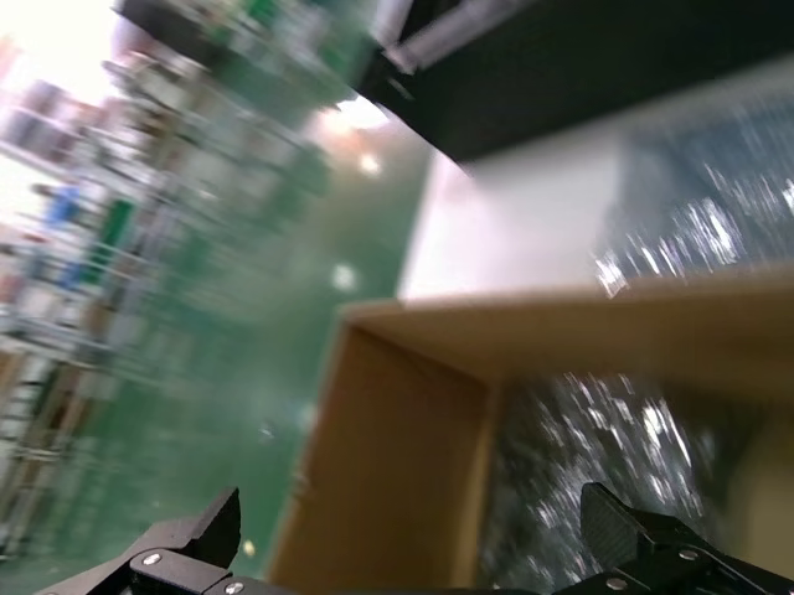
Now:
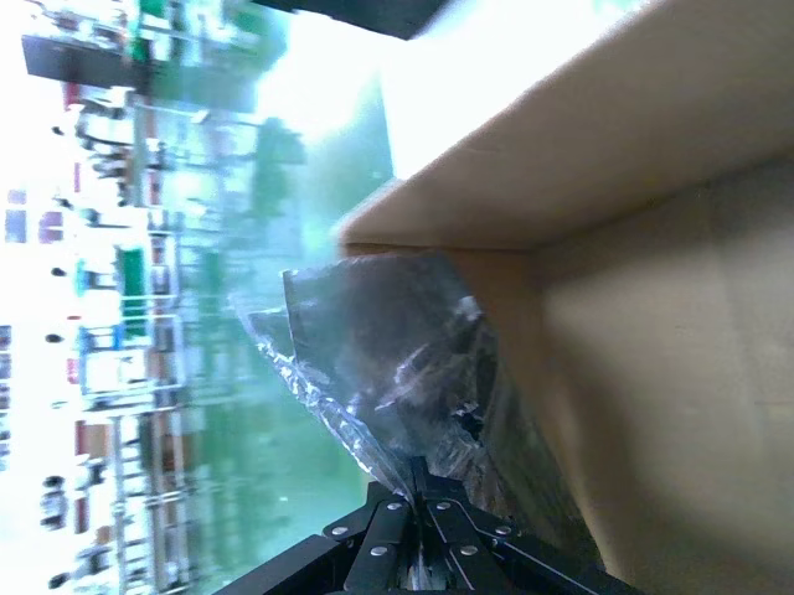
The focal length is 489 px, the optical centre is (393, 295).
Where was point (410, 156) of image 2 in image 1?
[418, 254]
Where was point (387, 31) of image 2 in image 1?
[443, 149]
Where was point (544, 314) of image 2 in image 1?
[474, 437]
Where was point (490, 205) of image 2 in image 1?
[465, 338]
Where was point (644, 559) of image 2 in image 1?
out of view
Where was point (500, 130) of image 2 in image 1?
[492, 300]
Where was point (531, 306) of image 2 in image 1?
[466, 427]
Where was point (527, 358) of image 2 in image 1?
[446, 469]
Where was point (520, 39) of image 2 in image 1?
[542, 209]
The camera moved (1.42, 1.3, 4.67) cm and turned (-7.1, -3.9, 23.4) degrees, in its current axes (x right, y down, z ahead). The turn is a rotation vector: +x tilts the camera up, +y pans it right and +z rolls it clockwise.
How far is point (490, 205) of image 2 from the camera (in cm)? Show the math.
Match in image 1: (465, 338)
Lens distortion: small
Corrected for the turn = (465, 338) rotated by (7.1, 3.9, -23.4) degrees = (498, 240)
Shift in y = 240 − 205 = 35 px
Pixels from centre = 240 − 295 = -55 px
Depth = (focal length × move down − pixels from centre × move ahead) / shift = (489 × 1.3 − (-55) × 4.67) / 35 = (635.7 − (-256.85)) / 35 = 892.55 / 35 = 25.5 cm
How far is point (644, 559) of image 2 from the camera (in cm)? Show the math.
Match in image 1: out of view, so can't triangulate
Estimated depth ≈ 27.9 cm
